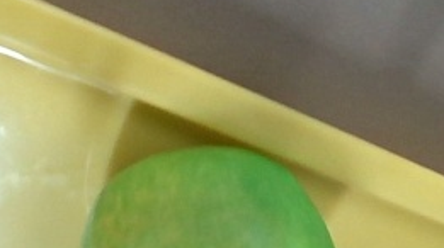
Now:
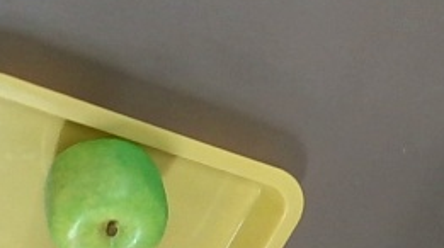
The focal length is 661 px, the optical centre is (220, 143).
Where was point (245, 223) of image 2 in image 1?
out of view
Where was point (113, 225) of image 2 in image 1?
out of view
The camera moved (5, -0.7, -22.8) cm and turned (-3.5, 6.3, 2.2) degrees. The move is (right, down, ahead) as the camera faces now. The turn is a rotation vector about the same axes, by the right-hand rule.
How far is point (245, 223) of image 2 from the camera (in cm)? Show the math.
In image 1: out of view, so can't triangulate
Depth ≈ 50.8 cm
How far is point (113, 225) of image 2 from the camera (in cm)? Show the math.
In image 1: out of view, so can't triangulate
Depth ≈ 40.6 cm
